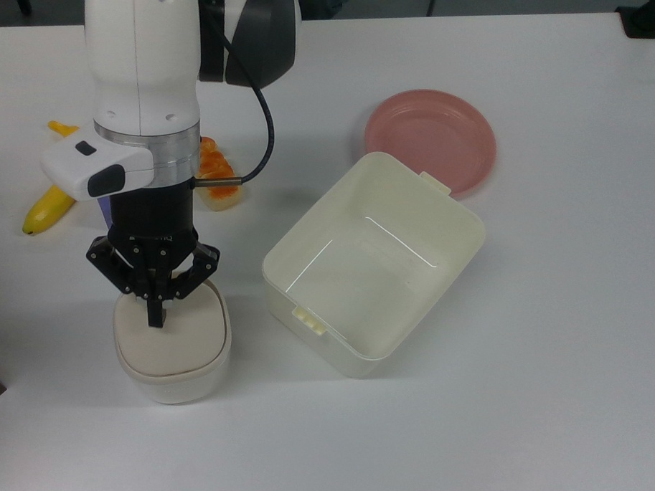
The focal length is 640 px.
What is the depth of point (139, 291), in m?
0.630
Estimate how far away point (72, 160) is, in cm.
50.1
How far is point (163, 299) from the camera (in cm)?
63.3
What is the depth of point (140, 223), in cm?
55.4
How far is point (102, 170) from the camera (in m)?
0.493
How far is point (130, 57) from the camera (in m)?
0.463
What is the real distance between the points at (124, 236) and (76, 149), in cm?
10.9
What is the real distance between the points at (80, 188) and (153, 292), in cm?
18.1
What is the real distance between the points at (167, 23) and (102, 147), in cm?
11.1
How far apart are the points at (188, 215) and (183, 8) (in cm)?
18.2
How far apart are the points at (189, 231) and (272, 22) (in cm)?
19.6
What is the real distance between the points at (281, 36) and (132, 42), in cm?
14.3
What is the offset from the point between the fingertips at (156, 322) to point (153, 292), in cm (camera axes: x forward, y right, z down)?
-2.3, 0.1, -3.2
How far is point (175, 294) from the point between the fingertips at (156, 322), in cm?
5.5
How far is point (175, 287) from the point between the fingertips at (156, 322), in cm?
5.9
